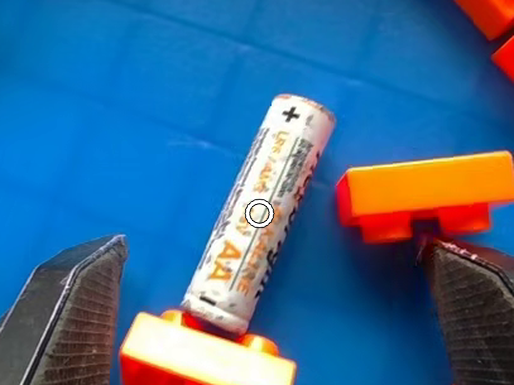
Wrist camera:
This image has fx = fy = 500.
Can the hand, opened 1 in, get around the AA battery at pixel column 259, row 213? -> yes
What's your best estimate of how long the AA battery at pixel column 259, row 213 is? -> about 2.0 in
